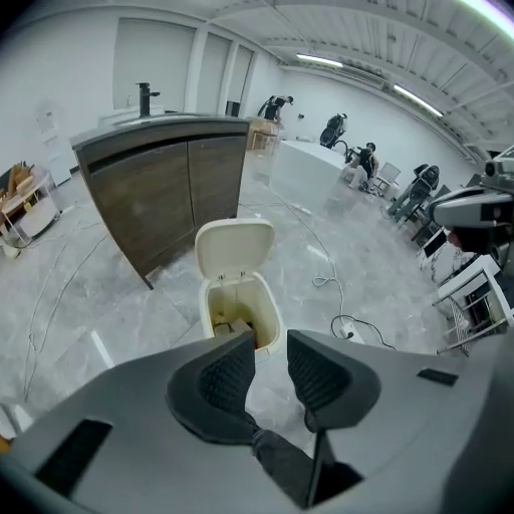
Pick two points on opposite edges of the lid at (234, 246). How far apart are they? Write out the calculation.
Real span ≈ 18.6 cm
Edge pixels: (196, 253), (272, 241)
Span in the image = √((272 - 196)² + (253 - 241)²) = 77 px
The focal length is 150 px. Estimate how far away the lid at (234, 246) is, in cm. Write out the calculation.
Depth = focal length × real span / span in the image = 150 × 18.6 / 77 = 36.2 cm
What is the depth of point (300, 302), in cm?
91.9
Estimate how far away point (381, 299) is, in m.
1.099
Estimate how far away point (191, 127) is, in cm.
41.8
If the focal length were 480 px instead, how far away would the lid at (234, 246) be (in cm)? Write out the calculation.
Depth = focal length × real span / span in the image = 480 × 18.6 / 77 = 115.9 cm
